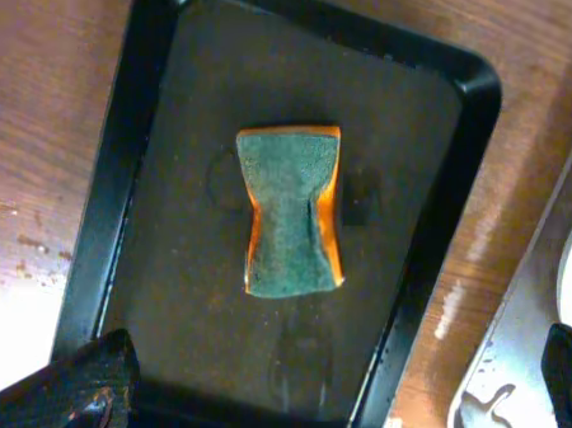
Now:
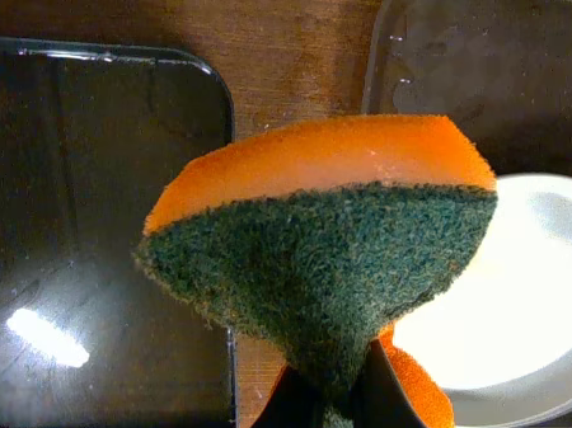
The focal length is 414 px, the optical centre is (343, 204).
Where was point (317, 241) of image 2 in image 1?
moved
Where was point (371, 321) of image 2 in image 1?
moved
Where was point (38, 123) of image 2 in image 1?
[302, 91]
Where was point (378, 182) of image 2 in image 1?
out of view
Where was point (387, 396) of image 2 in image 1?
on the gripper
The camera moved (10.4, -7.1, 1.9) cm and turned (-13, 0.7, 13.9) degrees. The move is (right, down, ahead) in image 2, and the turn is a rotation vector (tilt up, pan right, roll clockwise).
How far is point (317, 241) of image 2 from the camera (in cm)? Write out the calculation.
Match in image 1: it moved, so can't triangulate
Estimated depth ≈ 6.8 cm
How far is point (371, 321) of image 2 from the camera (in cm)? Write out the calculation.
Match in image 1: it moved, so can't triangulate
Estimated depth ≈ 7.8 cm
